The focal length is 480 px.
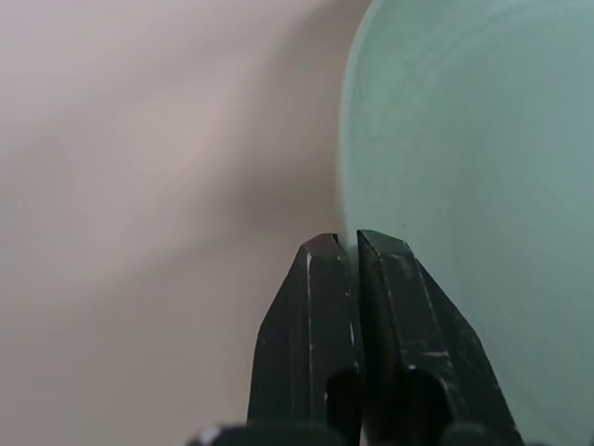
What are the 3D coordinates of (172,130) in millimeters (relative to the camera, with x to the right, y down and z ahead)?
(-34, -26, 132)

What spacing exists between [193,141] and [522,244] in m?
0.090

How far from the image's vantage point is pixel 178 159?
12.9 centimetres

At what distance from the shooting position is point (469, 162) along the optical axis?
125 mm

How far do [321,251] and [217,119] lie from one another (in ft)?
0.214

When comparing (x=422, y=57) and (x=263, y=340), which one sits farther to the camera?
(x=422, y=57)

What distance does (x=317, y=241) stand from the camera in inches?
3.42

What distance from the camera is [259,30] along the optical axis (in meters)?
0.139

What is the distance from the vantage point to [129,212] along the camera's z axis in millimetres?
125

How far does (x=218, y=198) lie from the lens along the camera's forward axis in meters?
0.126

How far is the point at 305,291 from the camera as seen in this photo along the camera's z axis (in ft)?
0.245

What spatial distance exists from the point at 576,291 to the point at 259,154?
8.8 cm

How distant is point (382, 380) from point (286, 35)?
0.107 metres

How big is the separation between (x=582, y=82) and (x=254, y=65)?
0.097m

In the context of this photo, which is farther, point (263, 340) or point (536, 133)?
point (536, 133)

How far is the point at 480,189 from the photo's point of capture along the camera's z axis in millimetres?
122

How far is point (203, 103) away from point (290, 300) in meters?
0.079

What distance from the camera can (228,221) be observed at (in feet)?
0.407

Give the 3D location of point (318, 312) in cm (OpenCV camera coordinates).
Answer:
(0.3, 1.3, 7.0)

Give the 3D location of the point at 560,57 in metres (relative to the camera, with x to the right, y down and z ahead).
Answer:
(0.079, -0.050, 0.138)

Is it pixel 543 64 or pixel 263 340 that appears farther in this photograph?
pixel 543 64
